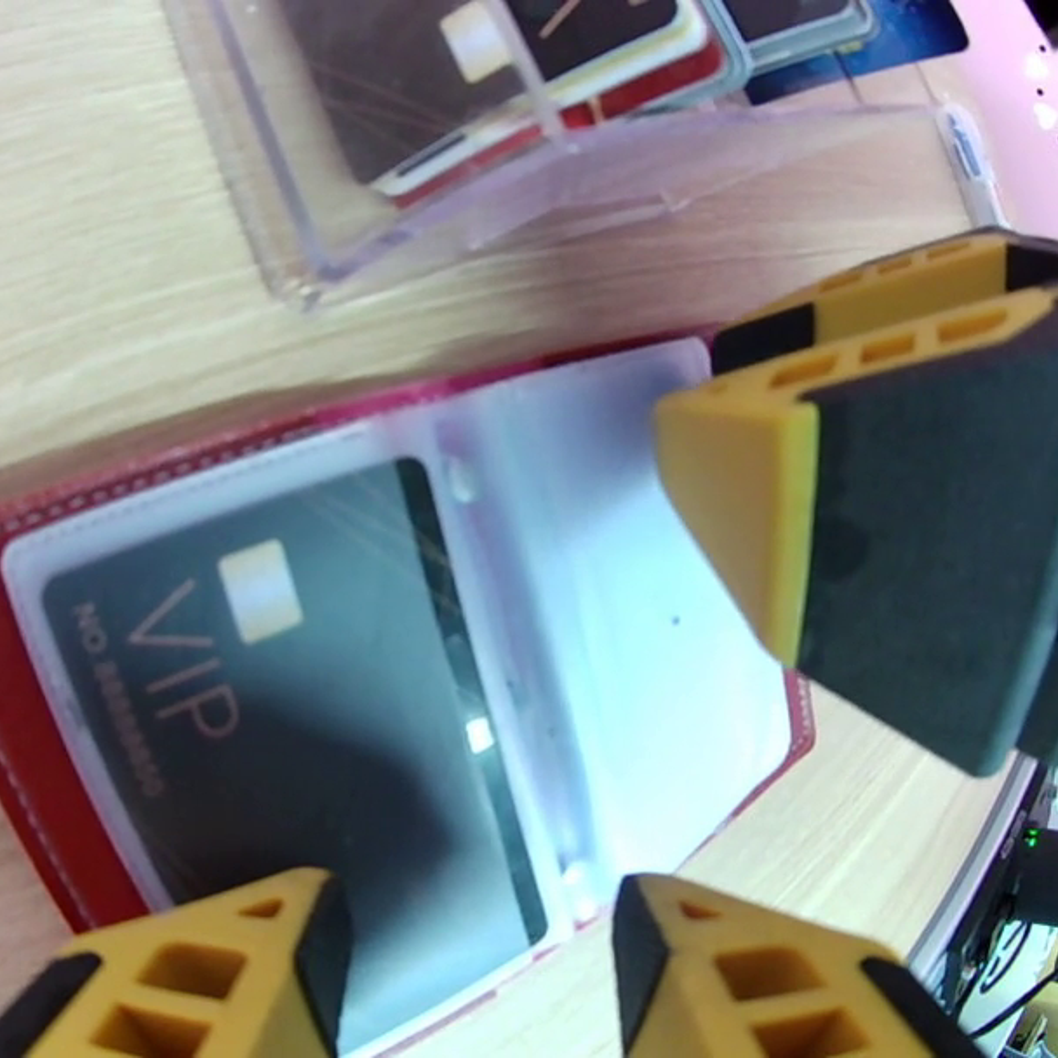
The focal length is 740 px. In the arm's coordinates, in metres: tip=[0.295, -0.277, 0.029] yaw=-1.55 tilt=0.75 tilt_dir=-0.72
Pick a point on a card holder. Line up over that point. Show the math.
Card holder: at (474, 526)
Going straight down, the gripper lands at: (433, 867)
Offset right in the image: about 0.007 m
Offset up in the image: about 0.051 m
Image right, in the arm's axes = (cos(yaw), sin(yaw)) = (cos(-1.55), sin(-1.55)) = (0.021, -1.000)
Image up, in the arm's axes = (-sin(yaw), cos(yaw)) = (1.000, 0.021)
Move = offset right * image right + offset up * image up = 0.007 * (0.021, -1.000) + 0.051 * (1.000, 0.021) = (0.051, -0.006) m
New position = tip + move = (0.295, -0.277) + (0.051, -0.006) = (0.346, -0.283) m
Length of the move = sqrt(0.051^2 + (-0.006)^2) = 0.051 m
Lined up already (within 0.02 m)? 0.051 >= 0.02, so no
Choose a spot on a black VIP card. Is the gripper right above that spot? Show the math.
Black VIP card: at (272, 670)
Going straight down, the gripper lands at: (433, 867)
Offset right in the image: about -0.024 m
Offset up in the image: about 0.032 m
Image right, in the arm's axes = (cos(yaw), sin(yaw)) = (cos(-1.55), sin(-1.55)) = (0.021, -1.000)
Image up, in the arm's axes = (-sin(yaw), cos(yaw)) = (1.000, 0.021)
Move = offset right * image right + offset up * image up = -0.024 * (0.021, -1.000) + 0.032 * (1.000, 0.021) = (0.031, 0.025) m
New position = tip + move = (0.295, -0.277) + (0.031, 0.025) = (0.326, -0.252) m
Length of the move = sqrt(0.031^2 + 0.025^2) = 0.040 m
Lined up (within 0.02 m)? 0.040 >= 0.02, so no
